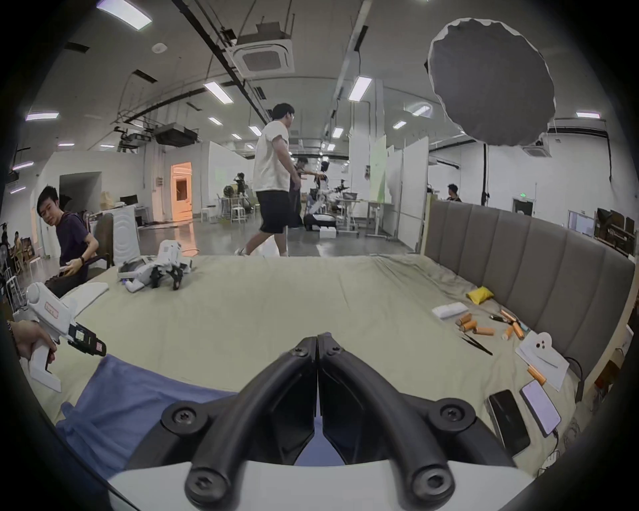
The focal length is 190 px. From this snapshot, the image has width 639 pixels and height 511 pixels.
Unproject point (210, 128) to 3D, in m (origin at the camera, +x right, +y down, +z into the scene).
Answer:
(-4.103, -4.785, 5.230)

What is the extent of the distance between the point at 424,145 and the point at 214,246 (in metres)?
3.690

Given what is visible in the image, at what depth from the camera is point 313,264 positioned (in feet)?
2.945

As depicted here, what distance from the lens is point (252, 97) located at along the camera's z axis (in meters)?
4.119

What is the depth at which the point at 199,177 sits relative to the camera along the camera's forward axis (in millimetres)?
5494

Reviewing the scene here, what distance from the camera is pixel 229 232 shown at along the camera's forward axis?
3.989m

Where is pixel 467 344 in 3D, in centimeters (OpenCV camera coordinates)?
(38.9, 23.3, 36.3)

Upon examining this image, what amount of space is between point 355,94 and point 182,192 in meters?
6.550

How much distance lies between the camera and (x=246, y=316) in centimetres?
49.6

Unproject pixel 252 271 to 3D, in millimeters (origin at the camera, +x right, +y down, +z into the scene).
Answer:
(-294, 69, 793)

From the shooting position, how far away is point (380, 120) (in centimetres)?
478.8

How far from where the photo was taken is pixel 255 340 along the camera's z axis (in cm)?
40.9

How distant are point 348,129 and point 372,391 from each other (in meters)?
7.285

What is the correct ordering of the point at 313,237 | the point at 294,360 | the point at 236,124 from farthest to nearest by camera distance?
the point at 236,124 > the point at 313,237 > the point at 294,360

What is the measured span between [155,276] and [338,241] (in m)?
2.945

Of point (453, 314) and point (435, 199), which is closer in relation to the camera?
point (453, 314)

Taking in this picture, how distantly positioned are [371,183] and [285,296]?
4087 mm

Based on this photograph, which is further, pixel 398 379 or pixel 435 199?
pixel 435 199

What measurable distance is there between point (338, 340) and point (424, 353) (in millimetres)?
212

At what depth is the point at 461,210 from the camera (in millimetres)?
721

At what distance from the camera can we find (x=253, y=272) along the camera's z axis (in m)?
0.786

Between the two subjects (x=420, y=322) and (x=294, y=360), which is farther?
(x=420, y=322)

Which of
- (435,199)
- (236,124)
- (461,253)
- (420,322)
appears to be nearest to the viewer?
(420,322)
